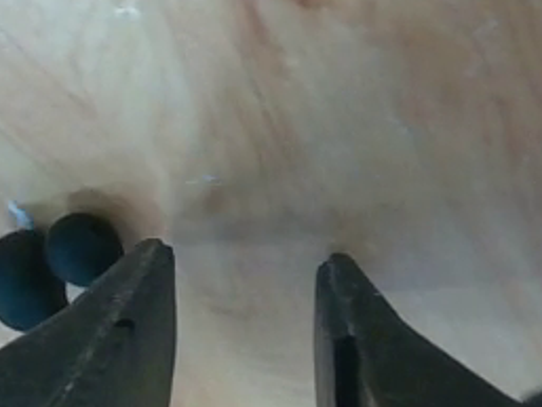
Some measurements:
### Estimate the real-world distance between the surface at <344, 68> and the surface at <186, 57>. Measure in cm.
2.3cm.

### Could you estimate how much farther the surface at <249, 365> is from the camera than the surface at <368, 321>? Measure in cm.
6.8cm.

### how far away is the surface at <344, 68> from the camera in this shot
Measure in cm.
12.5cm.

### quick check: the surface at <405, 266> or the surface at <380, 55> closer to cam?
The surface at <380, 55>.

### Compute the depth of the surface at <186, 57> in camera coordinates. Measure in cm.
13.0cm.

